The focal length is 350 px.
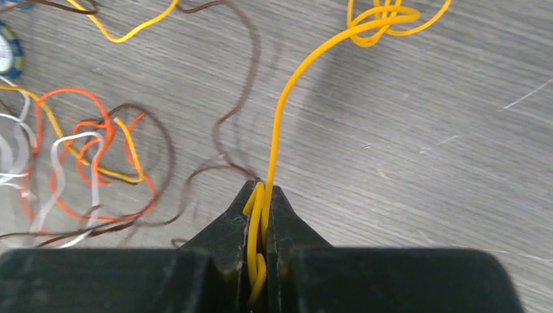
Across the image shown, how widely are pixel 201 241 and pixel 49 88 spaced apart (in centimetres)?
20.6

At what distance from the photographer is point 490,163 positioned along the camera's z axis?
187 millimetres

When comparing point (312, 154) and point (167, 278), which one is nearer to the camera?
point (167, 278)

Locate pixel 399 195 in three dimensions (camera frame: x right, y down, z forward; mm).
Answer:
(71, 22, 205)

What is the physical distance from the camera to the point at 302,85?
0.629 feet

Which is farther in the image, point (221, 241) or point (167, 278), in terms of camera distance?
point (221, 241)

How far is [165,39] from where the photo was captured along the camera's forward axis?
19.9 cm

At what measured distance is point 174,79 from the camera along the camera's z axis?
0.678ft

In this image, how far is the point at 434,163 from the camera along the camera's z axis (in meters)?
0.193

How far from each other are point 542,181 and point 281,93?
0.474 feet

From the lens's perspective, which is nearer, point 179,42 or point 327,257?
point 327,257

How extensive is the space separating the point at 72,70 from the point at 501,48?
24.1cm

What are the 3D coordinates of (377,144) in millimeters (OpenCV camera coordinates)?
(56, -7, 196)

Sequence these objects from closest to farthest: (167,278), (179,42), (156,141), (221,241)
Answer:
(167,278), (221,241), (179,42), (156,141)

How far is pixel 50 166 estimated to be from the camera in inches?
9.99

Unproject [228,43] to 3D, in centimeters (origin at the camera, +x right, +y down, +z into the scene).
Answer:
(-2.6, -6.2, 19.2)

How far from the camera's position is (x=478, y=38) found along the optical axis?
16.6 centimetres

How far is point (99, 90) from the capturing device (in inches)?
8.67

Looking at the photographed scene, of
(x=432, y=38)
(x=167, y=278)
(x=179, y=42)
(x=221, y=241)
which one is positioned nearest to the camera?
(x=167, y=278)

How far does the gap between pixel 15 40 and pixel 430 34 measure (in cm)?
24.5

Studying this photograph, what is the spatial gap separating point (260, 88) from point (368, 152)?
2.78 inches

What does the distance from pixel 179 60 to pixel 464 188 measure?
17.5 cm

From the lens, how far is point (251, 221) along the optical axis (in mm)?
102
